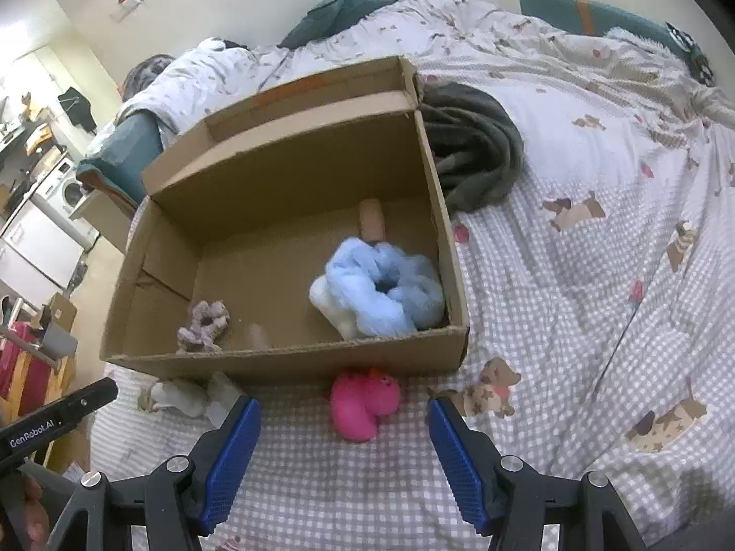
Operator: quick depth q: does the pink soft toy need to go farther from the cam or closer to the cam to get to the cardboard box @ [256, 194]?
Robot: farther
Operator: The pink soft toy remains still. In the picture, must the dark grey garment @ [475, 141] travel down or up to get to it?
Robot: down
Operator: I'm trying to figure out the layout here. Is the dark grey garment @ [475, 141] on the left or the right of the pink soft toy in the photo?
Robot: right
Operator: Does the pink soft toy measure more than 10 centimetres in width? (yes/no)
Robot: no
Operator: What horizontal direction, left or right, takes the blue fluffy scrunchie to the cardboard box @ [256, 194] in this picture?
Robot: left
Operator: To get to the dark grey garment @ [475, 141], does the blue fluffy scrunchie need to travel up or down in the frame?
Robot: up
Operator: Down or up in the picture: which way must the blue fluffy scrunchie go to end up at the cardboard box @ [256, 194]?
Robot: up
